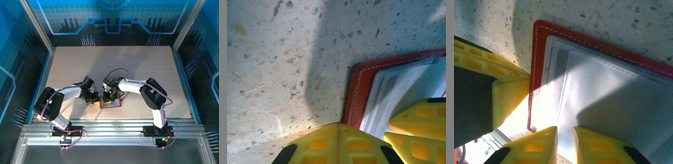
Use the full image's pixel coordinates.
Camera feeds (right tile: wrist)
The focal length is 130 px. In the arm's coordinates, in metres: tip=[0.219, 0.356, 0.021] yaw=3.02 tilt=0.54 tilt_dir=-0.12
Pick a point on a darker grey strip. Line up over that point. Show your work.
Darker grey strip: pixel (562, 61)
Spot straight below the gripper: (569, 129)
Gap right in the picture ≈ -0.004 m
Gap up in the picture ≈ 0.050 m
Picture right, in the arm's axes = (cos(yaw), sin(yaw)) = (cos(3.02), sin(3.02)) = (-0.993, 0.121)
Picture up, in the arm's axes = (-sin(yaw), cos(yaw)) = (-0.121, -0.993)
Move = gap right · picture right + gap up · picture up = -0.004 · (-0.993, 0.121) + 0.050 · (-0.121, -0.993) = (-0.002, -0.050) m
New position = tip + move = (0.219, 0.356) + (-0.002, -0.050) = (0.217, 0.306) m
Distance to move = √((-0.002)² + (-0.050)²) = 0.050 m
Lined up before the move (within 0.02 m)? 0.050 ≥ 0.02, so no
